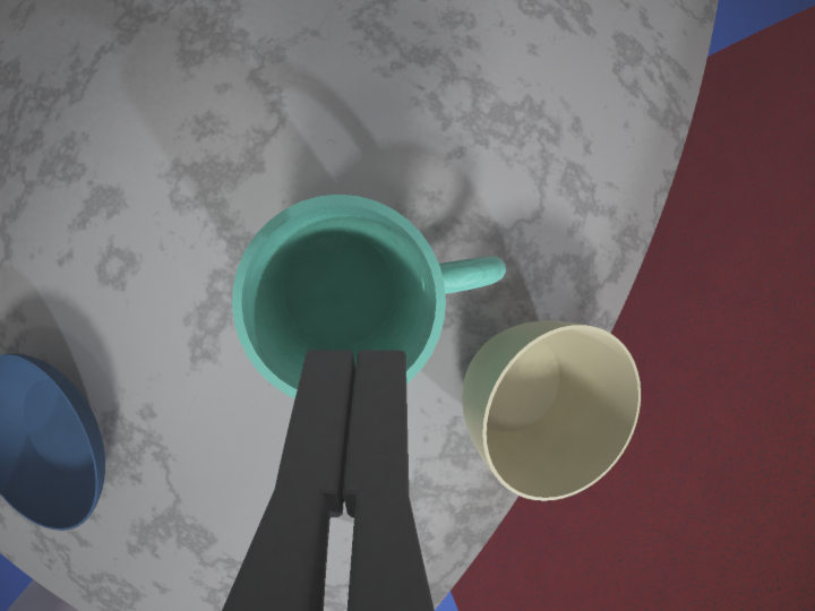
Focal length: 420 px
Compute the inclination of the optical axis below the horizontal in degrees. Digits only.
80
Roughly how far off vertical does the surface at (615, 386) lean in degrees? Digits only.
3
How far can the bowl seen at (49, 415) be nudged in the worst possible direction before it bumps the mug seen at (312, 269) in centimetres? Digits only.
12
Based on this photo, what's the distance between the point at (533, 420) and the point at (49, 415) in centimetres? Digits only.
31
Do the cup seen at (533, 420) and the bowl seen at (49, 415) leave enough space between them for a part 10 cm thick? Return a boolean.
True
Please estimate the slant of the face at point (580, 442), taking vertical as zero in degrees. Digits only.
7
